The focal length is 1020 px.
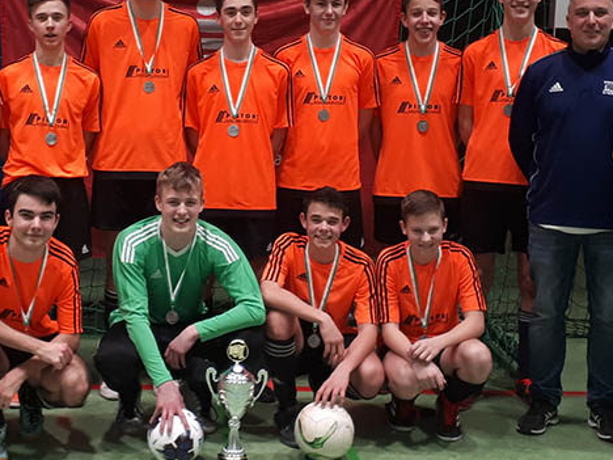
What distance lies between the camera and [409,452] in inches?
152

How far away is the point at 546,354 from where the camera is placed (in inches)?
163

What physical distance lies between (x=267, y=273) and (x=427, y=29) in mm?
1314

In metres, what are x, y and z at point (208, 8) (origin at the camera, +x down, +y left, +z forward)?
(-1.30, 0.57, 5.88)

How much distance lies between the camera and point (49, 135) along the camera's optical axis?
4164mm

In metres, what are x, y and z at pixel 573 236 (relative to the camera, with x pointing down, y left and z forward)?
(0.02, -1.01, 4.01)

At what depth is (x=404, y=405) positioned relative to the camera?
406cm

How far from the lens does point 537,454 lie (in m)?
3.93

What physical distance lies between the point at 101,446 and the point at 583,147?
6.92ft

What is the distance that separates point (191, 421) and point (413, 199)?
1.18 meters

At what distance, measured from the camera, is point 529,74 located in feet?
13.2

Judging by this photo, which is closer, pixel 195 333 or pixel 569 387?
pixel 195 333

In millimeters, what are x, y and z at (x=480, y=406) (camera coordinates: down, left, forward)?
(749, -732, 4515)

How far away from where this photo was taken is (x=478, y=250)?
4503 mm

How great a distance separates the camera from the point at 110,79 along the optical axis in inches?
171

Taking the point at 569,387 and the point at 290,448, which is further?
the point at 569,387

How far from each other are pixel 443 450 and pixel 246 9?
6.23 ft

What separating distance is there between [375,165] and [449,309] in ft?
3.40

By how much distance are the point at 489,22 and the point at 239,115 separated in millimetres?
2889

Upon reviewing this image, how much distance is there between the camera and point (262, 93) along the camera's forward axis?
428 centimetres
